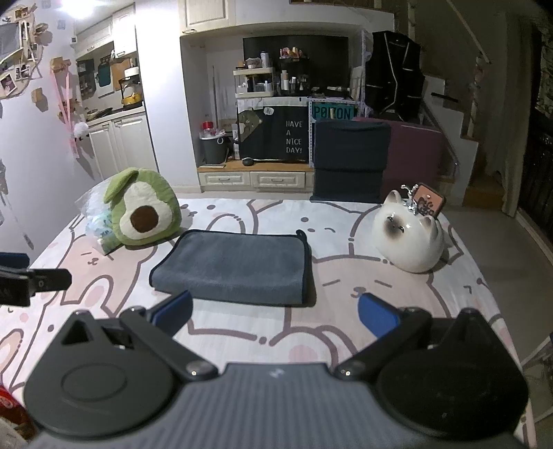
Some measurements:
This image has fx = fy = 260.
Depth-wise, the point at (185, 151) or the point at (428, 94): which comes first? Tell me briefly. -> The point at (428, 94) is nearer the lens.
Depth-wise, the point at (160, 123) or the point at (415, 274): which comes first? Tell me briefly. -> The point at (415, 274) is nearer the lens.
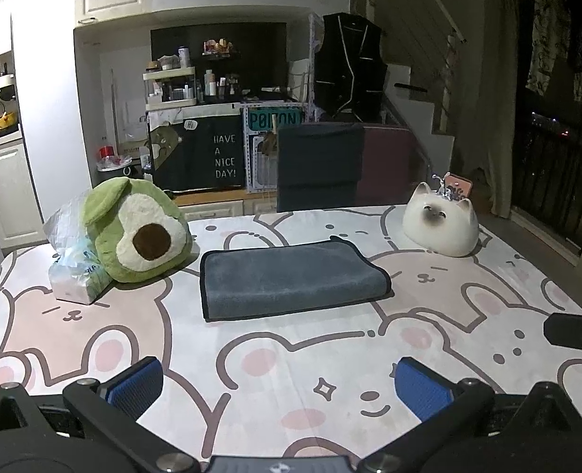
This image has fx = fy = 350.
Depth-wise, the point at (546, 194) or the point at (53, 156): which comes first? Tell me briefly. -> The point at (53, 156) is nearer the lens.
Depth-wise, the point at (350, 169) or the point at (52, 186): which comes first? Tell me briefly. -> The point at (350, 169) is nearer the lens.
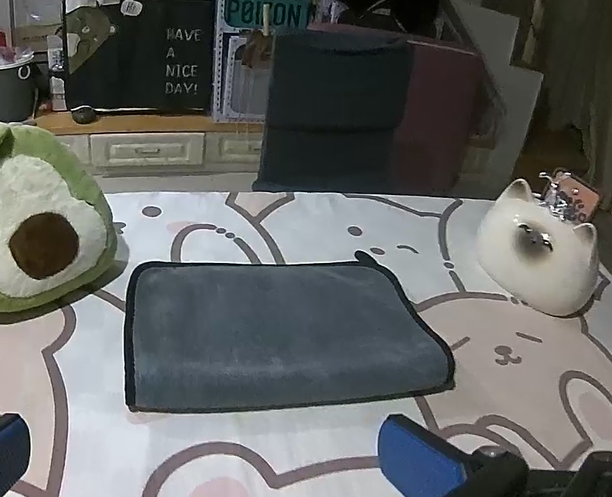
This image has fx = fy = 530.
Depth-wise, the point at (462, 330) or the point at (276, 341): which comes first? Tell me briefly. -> The point at (276, 341) is nearer the lens.
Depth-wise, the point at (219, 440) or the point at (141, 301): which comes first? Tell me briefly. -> The point at (219, 440) is nearer the lens.
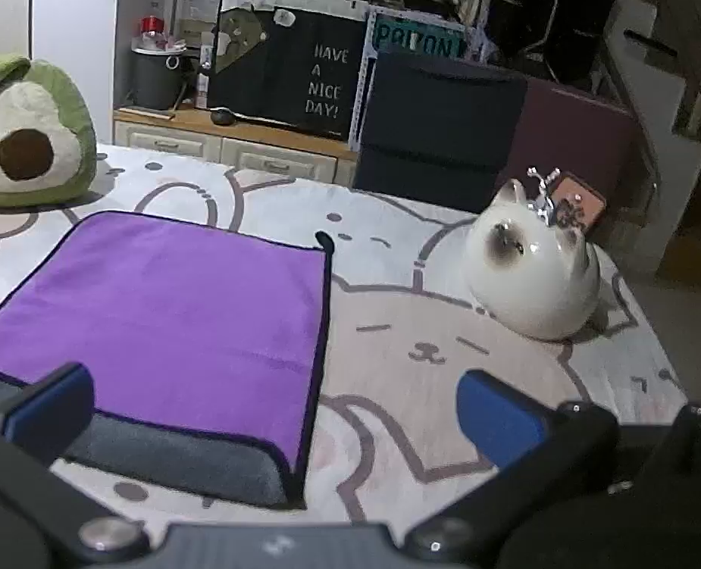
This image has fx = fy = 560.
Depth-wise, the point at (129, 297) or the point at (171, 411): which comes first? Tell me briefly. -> The point at (171, 411) is nearer the lens.
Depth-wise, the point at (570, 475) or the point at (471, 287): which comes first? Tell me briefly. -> The point at (570, 475) is nearer the lens.
